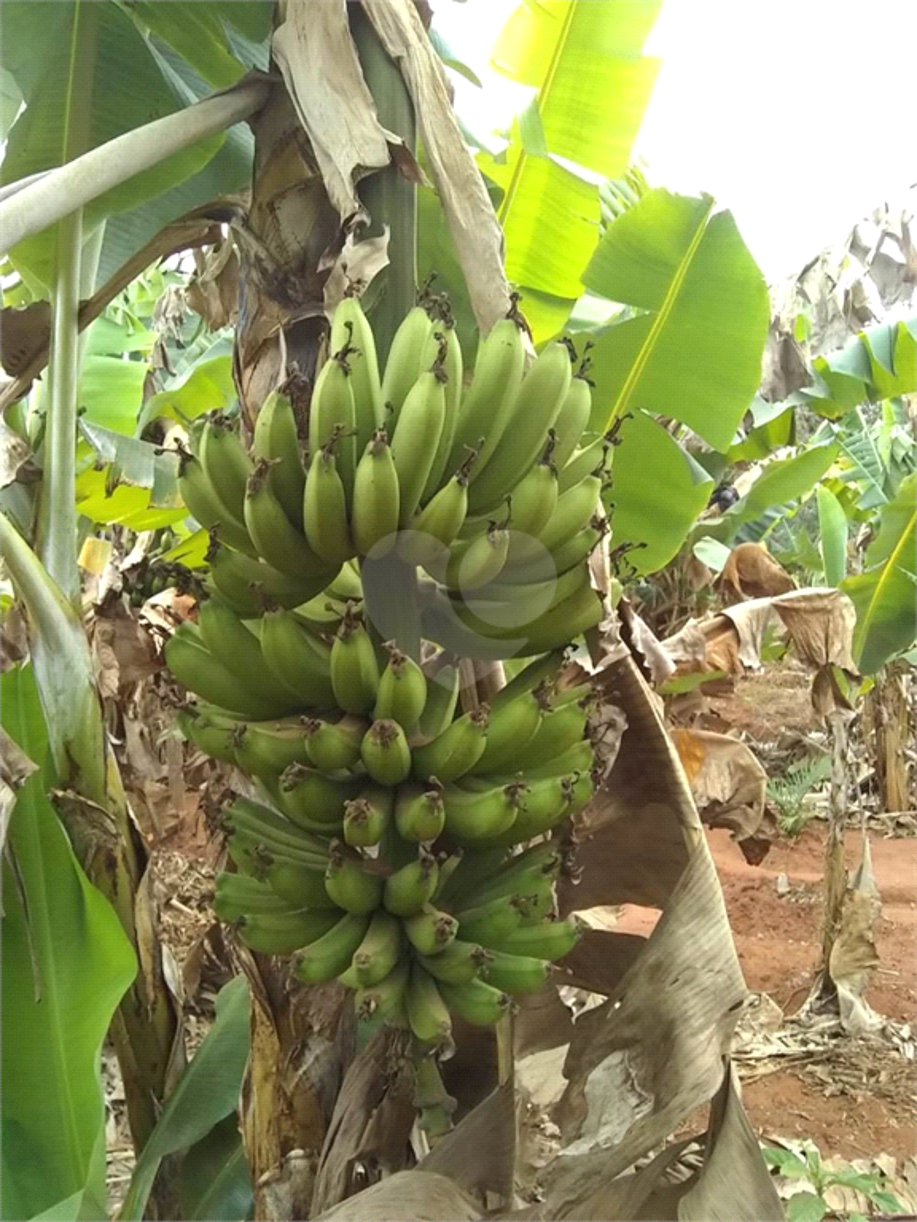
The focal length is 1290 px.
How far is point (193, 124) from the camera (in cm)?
115.8
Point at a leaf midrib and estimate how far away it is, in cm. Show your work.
Location: (661, 317)
Endpoints: (608, 427), (714, 201)
Size in pixels = sqrt((714 - 608)**2 + (427 - 201)**2) = 250 px
Physical size ~ 32.9 cm
Depth = focal length * physical size / size in pixels = 1290 * 32.9 / 250 = 169.8 cm
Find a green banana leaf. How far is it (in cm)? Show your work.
Location: (678, 317)
Endpoints: (663, 190), (694, 431)
Size in pixels = sqrt((694 - 663)**2 + (431 - 190)**2) = 243 px
Physical size ~ 31.8 cm
Depth = focal length * physical size / size in pixels = 1290 * 31.8 / 243 = 168.8 cm
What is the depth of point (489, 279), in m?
1.135
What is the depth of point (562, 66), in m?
1.702
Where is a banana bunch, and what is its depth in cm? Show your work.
Location: (408, 836)
Endpoints: (331, 648), (494, 1020)
Size in pixels = sqrt((494 - 331)**2 + (1020 - 648)**2) = 406 px
Physical size ~ 33.4 cm
Depth = focal length * physical size / size in pixels = 1290 * 33.4 / 406 = 106.1 cm
